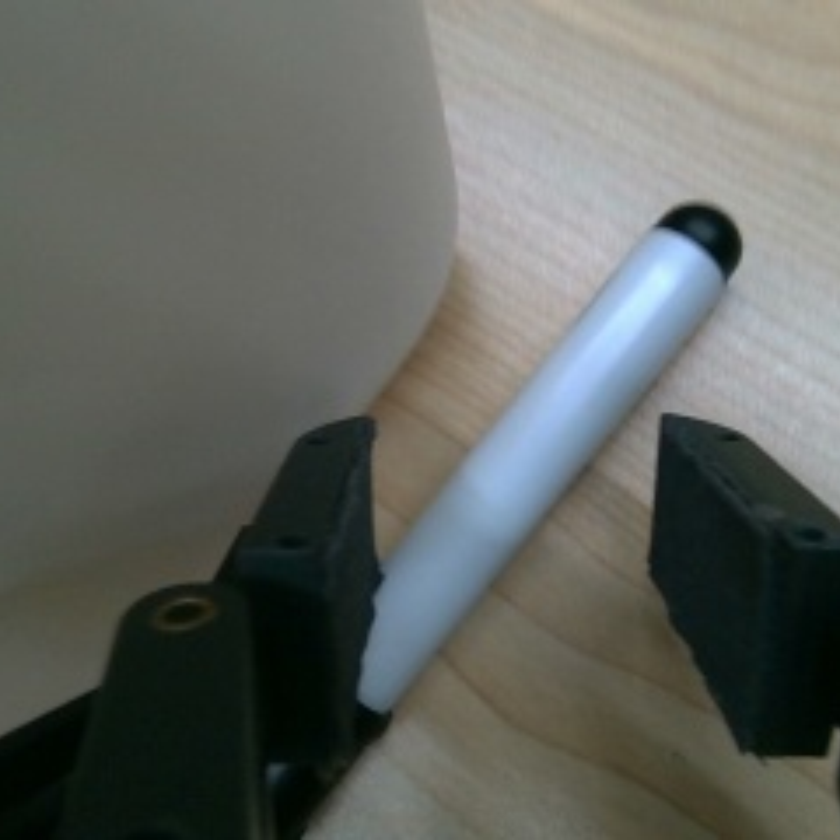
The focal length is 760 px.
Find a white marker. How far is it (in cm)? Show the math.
Pixel: (551, 435)
Edge pixels: (498, 422), (571, 481)
Span in the image = √((571 - 498)² + (481 - 422)²) = 94 px
Physical span ≈ 1.4 cm
Depth = focal length · physical span / span in the image = 760 · 1.4 / 94 = 11.3 cm
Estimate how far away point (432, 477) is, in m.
0.123
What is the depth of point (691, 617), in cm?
8.5
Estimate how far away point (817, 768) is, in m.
0.105
